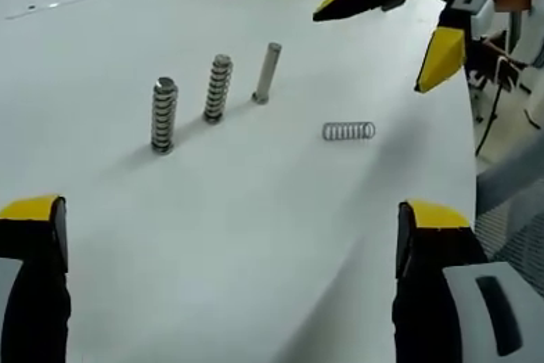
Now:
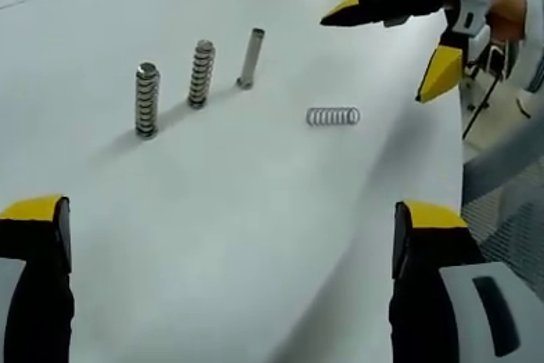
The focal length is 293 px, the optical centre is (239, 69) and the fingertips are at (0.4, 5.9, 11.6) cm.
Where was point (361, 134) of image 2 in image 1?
[375, 147]
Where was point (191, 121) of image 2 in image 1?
[207, 136]
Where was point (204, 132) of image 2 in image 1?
[219, 147]
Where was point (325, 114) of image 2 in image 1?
[342, 129]
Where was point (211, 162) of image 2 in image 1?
[227, 178]
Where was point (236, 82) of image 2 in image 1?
[251, 97]
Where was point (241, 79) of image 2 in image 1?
[256, 94]
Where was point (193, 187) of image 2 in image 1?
[209, 203]
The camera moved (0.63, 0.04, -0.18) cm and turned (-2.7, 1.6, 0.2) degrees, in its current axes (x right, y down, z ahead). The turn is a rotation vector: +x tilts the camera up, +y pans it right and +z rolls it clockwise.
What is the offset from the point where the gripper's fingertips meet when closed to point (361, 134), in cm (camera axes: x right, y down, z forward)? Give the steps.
In image 1: (375, 147)
Lens distortion: too large to triangulate
Depth ≈ 25.3 cm
Right of the camera ≈ 11.4 cm
Down from the camera ≈ 6.1 cm
Offset = (right, down, depth) − fingertips = (11.4, 6.1, 25.3) − (0.4, 5.9, 11.6) = (11.0, 0.2, 13.7) cm
If I closed now, would that point be between the fingertips? no
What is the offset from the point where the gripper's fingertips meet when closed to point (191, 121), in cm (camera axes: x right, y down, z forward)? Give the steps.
In image 1: (207, 136)
Lens distortion: small
With the camera's turn undone = (207, 136) rotated by (2.7, -1.6, -0.2) degrees = (199, 122)
Shift in x = 199 − 191 = 8 px, too small to triangulate
Depth ≈ 22.7 cm
Right of the camera = (x − centre x) × depth ÷ focal length = (191 − 239) × 22.7 ÷ 293 = -3.7 cm
Down from the camera = (y − centre y) × depth ÷ focal length = (121 − 69) × 22.7 ÷ 293 = 4.0 cm
Offset = (right, down, depth) − fingertips = (-3.7, 4.0, 22.7) − (0.4, 5.9, 11.6) = (-4.1, -1.9, 11.1) cm
If I closed now, would that point be between the fingertips? no
